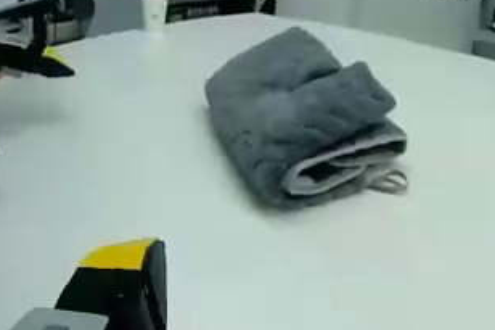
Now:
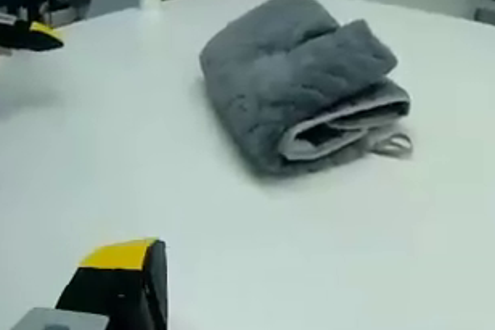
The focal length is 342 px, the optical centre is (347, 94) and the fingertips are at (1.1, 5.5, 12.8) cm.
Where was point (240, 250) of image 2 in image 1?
[243, 277]
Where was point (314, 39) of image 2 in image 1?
[317, 79]
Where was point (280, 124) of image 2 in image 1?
[284, 162]
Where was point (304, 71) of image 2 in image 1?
[307, 111]
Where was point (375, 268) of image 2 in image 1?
[370, 297]
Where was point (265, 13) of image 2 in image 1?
[269, 49]
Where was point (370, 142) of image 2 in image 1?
[367, 179]
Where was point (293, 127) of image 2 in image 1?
[296, 165]
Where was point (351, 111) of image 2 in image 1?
[351, 150]
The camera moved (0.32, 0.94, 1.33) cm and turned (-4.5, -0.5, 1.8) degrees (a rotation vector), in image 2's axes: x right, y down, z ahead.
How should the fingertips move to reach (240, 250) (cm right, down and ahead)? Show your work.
In image 1: (243, 277)
Lens distortion: too large to triangulate
Estimated depth ~ 16.5 cm
Right of the camera ~ -5.8 cm
Down from the camera ~ 8.4 cm
Offset = (right, down, depth) - fingertips = (-5.8, 8.4, 16.5) - (1.1, 5.5, 12.8) = (-6.9, 2.9, 3.7) cm
Between the fingers? no
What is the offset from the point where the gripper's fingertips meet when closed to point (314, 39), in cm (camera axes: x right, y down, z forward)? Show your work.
In image 1: (317, 79)
Lens distortion: small
Corrected for the turn = (317, 79) rotated by (4.5, 0.5, -1.8) degrees = (319, 53)
Parallax in y = 53 - 39 = 14 px
Pixels from centre = 53 - 94 = -41 px
Depth = (focal length * move down - pixels from centre * move ahead) / parallax = (342 * 0.94 - (-41) * 1.33) / 14 = (321.48 - (-54.53)) / 14 = 376.01 / 14 = 26.9 cm
Right of the camera = (x - centre x) * depth / focal length = (314 - 347) * 26.9 / 342 = -2.6 cm
Down from the camera = (y - centre y) * depth / focal length = (39 - 94) * 26.9 / 342 = -4.3 cm
Offset = (right, down, depth) - fingertips = (-2.6, -4.3, 26.9) - (1.1, 5.5, 12.8) = (-3.7, -9.8, 14.1) cm
Between the fingers? no
